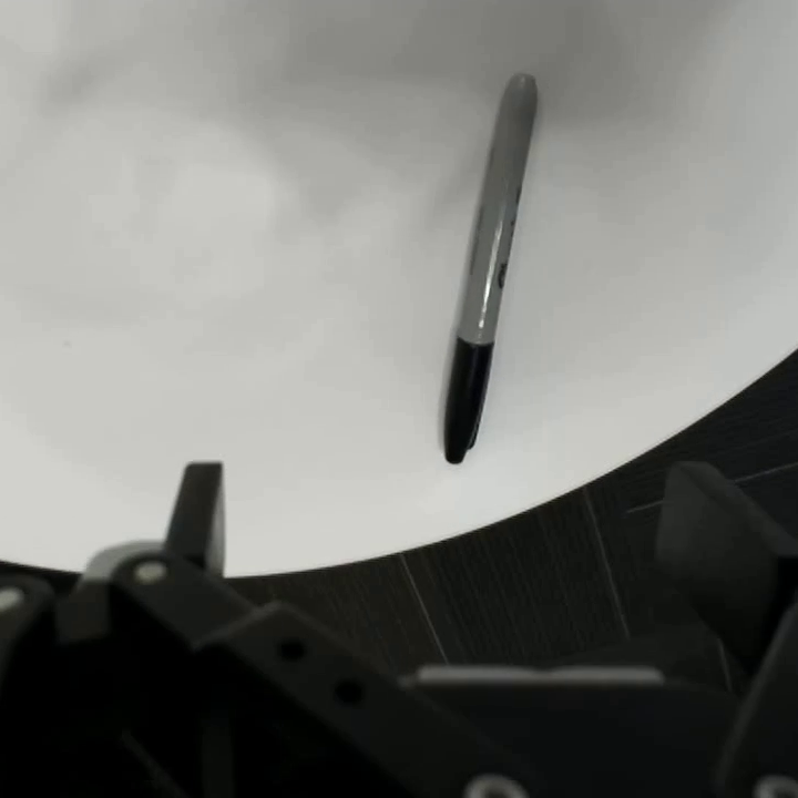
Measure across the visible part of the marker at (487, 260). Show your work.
Actual size ≈ 13.6 cm
Edge pixels: (451, 464), (522, 73)
Size in pixels = √((522 − 451)² + (464 − 73)²) = 397 px
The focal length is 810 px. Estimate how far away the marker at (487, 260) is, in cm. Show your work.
Distance = focal length × actual size ÷ size in pixels = 810 × 13.6 ÷ 397 = 27.7 cm
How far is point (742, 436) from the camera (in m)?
1.115
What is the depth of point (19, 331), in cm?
29.6
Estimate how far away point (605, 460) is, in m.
0.311
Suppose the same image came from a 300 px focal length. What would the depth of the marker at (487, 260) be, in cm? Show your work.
Distance = focal length × actual size ÷ size in pixels = 300 × 13.6 ÷ 397 = 10.3 cm
